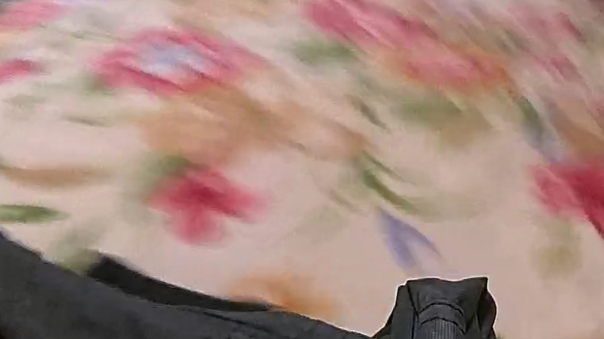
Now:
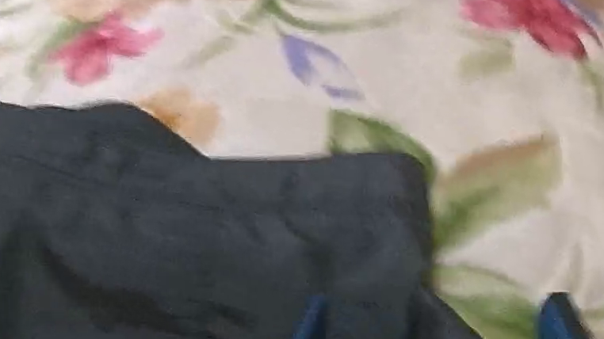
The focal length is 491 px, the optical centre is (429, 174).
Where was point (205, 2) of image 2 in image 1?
[304, 160]
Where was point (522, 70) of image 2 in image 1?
[586, 266]
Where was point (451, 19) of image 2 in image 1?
[526, 202]
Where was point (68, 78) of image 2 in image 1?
[179, 235]
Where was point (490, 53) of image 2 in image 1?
[560, 247]
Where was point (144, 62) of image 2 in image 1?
[258, 232]
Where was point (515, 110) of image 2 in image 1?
[582, 310]
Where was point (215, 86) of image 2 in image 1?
[334, 273]
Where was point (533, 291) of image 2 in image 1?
out of view
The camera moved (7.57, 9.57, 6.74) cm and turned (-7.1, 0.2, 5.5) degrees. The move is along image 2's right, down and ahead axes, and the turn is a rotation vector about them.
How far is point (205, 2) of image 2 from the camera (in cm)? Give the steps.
Same point in image 1: (304, 160)
Lens distortion: too large to triangulate
Depth by eye ≈ 38.7 cm
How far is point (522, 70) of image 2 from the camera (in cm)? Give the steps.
Same point in image 1: (586, 266)
Lens distortion: too large to triangulate
Depth by eye ≈ 36.6 cm
